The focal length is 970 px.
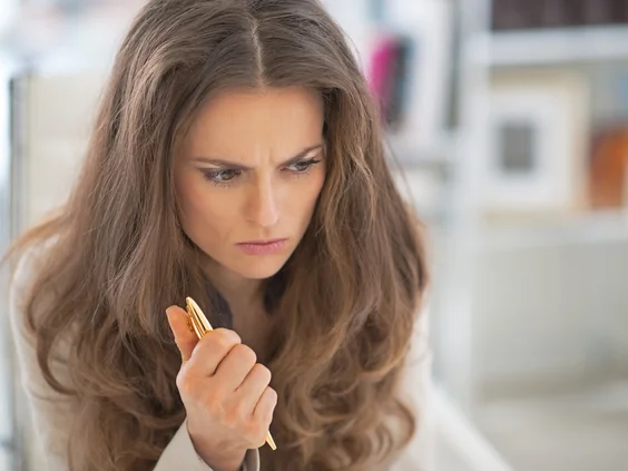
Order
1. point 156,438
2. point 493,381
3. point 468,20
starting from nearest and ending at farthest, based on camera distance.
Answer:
point 156,438, point 468,20, point 493,381

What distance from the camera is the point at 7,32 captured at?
8.02 ft

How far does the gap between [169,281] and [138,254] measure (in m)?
0.06

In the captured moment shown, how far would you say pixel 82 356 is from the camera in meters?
1.12

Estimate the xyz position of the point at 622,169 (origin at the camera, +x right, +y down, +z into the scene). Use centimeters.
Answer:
(83, -18, 260)

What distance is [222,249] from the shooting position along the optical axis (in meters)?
1.04

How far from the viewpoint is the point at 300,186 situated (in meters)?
1.03

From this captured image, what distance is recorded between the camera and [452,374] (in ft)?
8.37

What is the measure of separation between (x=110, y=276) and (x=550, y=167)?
1745 mm

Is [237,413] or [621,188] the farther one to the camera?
[621,188]

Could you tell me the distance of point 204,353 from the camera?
93 centimetres

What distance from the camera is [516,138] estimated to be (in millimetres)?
2622

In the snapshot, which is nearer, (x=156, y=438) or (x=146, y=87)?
(x=146, y=87)

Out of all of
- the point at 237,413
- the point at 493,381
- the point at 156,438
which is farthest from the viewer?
the point at 493,381

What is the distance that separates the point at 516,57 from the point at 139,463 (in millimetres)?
1637

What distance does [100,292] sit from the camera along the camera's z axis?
1.10 metres

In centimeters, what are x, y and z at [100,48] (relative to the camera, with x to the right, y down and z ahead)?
(-55, -49, 253)

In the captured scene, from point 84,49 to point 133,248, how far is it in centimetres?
161

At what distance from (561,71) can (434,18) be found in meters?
0.43

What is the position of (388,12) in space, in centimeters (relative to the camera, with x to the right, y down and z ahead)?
(19, -56, 245)

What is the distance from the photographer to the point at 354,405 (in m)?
1.22

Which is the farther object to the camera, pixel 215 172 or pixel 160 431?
pixel 160 431

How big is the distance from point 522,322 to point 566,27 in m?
0.88
